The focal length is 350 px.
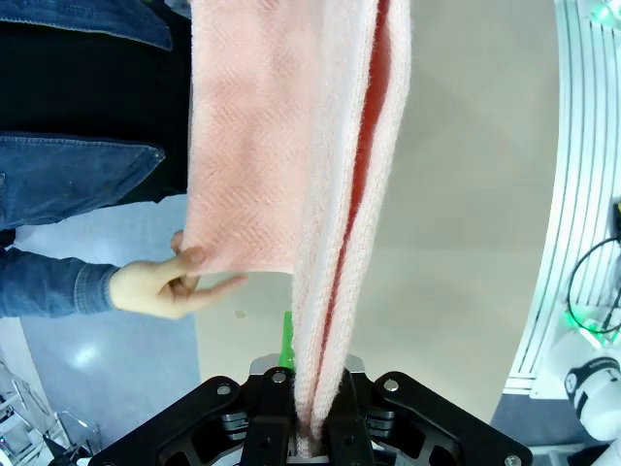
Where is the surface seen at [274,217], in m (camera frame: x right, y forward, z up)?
(-0.050, 0.499, 0.029)

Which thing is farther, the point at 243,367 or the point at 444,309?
the point at 243,367

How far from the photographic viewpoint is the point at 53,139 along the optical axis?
33.1 cm

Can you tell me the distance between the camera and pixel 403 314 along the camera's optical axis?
1.779ft

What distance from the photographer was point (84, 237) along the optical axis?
74.16 inches

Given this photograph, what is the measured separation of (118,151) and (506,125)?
550mm

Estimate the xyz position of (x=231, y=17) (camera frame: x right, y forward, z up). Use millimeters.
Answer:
(-110, 419, 309)

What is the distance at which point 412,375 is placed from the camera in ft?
1.846

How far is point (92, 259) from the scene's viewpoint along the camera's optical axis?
6.246ft

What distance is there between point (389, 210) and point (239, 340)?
0.365 meters

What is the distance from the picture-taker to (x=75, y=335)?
217.0cm

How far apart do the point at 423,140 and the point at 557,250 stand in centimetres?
37.9

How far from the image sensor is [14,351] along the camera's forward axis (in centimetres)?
250.7

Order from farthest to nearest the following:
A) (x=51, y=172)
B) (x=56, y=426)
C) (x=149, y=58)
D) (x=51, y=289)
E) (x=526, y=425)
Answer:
1. (x=56, y=426)
2. (x=526, y=425)
3. (x=149, y=58)
4. (x=51, y=289)
5. (x=51, y=172)

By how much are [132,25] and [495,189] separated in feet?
1.890

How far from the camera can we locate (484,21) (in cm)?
40.3

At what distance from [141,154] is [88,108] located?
4.53 inches

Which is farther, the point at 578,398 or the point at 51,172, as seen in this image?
the point at 578,398

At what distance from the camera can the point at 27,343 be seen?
249.5 cm

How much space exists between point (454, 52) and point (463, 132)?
11.9cm

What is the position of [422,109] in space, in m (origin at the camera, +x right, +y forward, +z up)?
(0.161, 0.463, 0.184)

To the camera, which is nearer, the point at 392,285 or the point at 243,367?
the point at 392,285

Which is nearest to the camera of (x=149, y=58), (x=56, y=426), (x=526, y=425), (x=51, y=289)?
(x=51, y=289)
